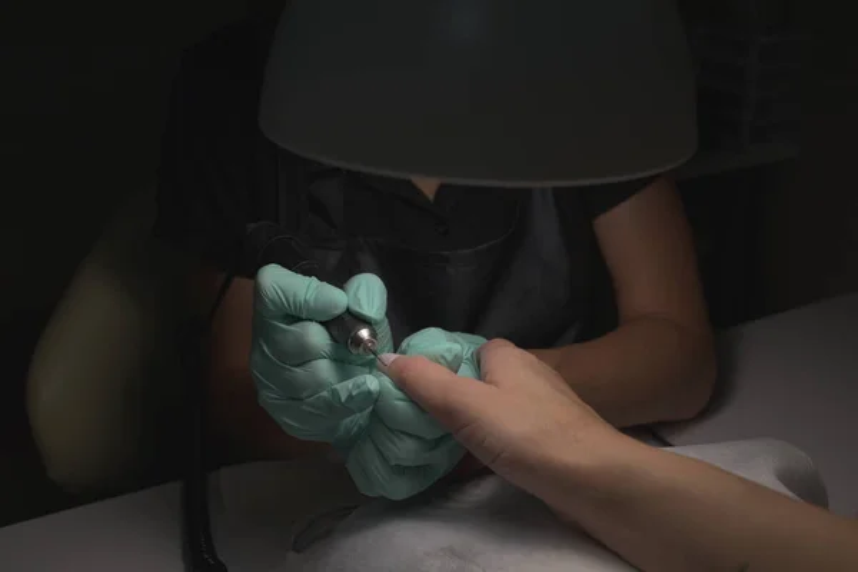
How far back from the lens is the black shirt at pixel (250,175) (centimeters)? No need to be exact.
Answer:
125 cm
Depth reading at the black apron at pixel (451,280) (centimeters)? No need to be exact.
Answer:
127 cm
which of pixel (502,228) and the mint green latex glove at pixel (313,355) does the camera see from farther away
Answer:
Pixel (502,228)
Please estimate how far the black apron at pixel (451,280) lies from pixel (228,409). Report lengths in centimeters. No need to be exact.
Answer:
23 cm
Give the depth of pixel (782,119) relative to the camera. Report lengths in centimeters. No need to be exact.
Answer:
165 cm
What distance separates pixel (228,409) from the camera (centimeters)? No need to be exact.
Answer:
123 cm
